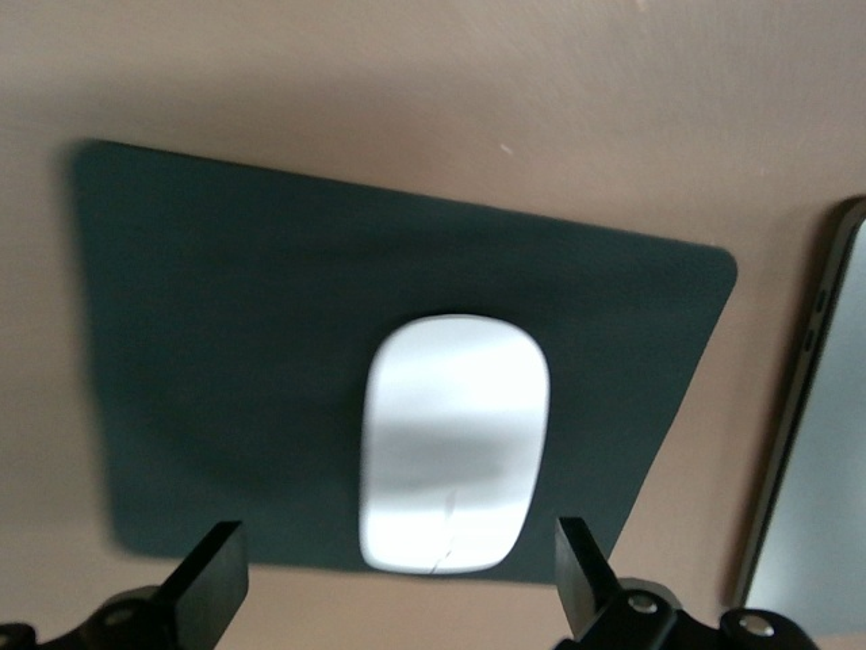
Which way, and how far, should the hand shift sideways to be centered on the phone? (in cm) Reply in plain English. Answer: 17.2 cm right to line up with the phone.
Which way, and how far, should the hand shift sideways to be centered on the small white oval mouse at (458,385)? (in cm) Reply in plain English. Answer: 1.7 cm right to line up with the small white oval mouse.
Where is the small white oval mouse vertically relative to where my hand is pointing, in the wrist camera image? (in cm) Reply in plain English. Answer: About 4.5 cm up.
Which vertical way does the arm shift, in its camera's picture, to aim straight at the phone? Reply in plain English. Answer: The answer is down.
Tell me how much farther the gripper must advance to line up with the phone. (in cm) Reply in plain English. Answer: Approximately 6.1 cm.
